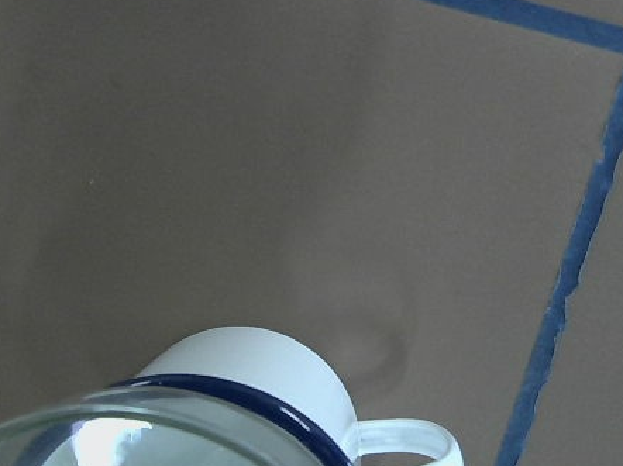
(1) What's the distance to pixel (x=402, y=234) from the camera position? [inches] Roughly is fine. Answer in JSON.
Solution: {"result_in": 10}
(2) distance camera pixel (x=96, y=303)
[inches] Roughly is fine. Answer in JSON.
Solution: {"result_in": 11}
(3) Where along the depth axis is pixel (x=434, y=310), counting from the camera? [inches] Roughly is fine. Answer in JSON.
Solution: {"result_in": 10}
